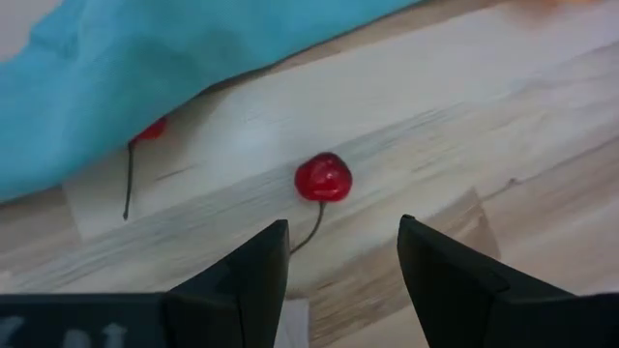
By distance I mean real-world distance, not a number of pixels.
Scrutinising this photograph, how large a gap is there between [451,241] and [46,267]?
0.163 meters

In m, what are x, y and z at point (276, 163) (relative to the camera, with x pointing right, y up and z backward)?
(-0.018, 0.007, -0.158)

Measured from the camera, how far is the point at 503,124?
18.7cm

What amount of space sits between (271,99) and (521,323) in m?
0.138

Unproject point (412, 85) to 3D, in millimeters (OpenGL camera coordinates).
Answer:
(57, 52, -177)

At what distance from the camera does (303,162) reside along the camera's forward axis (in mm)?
161

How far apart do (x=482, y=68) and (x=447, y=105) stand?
0.115 feet

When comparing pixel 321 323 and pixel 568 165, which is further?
pixel 568 165

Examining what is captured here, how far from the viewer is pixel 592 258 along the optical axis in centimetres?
19.2

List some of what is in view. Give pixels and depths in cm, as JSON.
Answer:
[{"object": "cherry", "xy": [324, 178], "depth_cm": 14.5}]

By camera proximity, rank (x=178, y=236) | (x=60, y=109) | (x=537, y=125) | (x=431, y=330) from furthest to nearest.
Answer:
(x=537, y=125) → (x=178, y=236) → (x=60, y=109) → (x=431, y=330)

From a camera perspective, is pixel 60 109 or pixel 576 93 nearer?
pixel 60 109

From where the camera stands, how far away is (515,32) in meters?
0.194

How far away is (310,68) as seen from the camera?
0.166m

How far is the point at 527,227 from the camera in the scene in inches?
7.26

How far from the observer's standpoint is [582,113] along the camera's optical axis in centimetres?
20.0

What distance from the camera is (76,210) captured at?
139 mm
